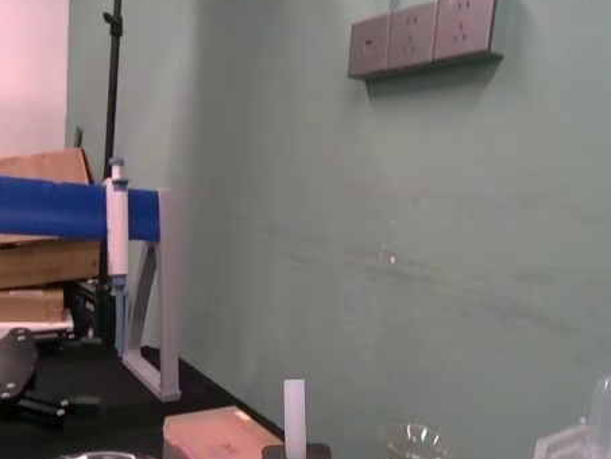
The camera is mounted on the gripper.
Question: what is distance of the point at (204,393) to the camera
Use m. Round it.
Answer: 0.70 m

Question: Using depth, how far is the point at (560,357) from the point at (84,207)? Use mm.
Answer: 606 mm

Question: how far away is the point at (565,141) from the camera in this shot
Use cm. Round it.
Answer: 66 cm

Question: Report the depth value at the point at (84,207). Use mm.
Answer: 636 mm

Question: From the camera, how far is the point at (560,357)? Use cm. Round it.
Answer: 65 cm

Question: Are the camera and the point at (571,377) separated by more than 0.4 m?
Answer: yes

